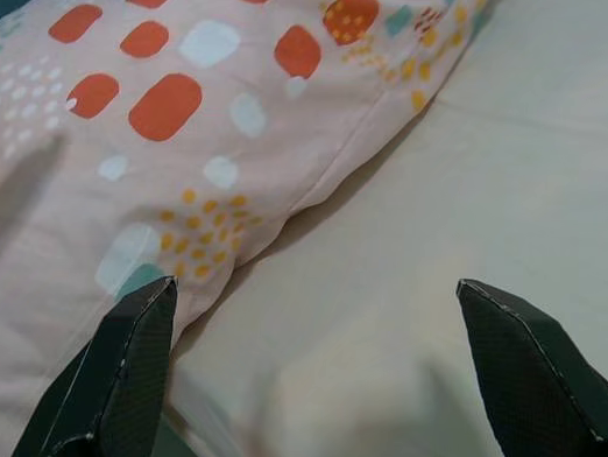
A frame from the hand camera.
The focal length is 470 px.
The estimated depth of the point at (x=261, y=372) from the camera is 24.2 cm.
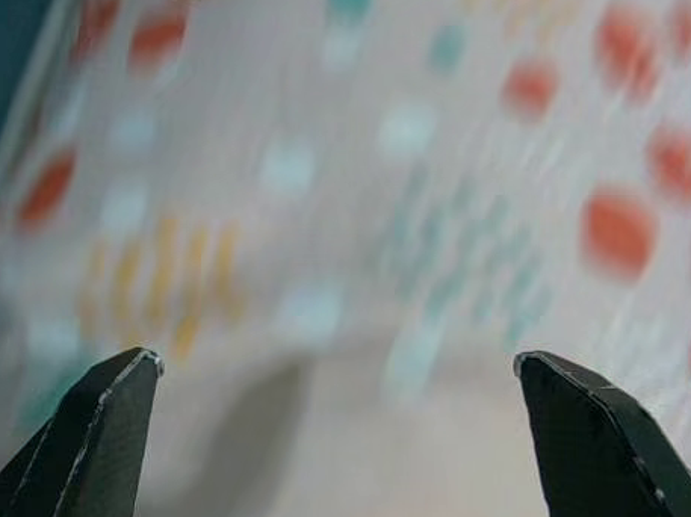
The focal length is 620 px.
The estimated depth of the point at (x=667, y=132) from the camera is 25.2 cm.
